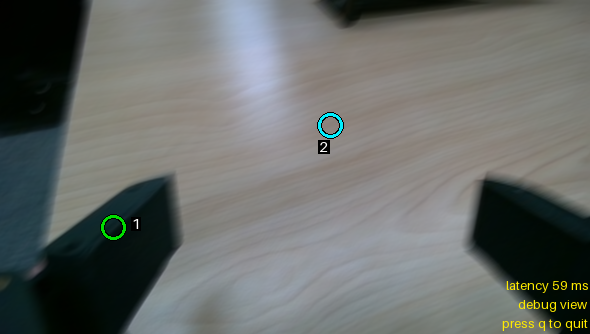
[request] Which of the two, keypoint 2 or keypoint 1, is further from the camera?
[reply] keypoint 2
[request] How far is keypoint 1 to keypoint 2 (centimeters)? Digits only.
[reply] 13.2
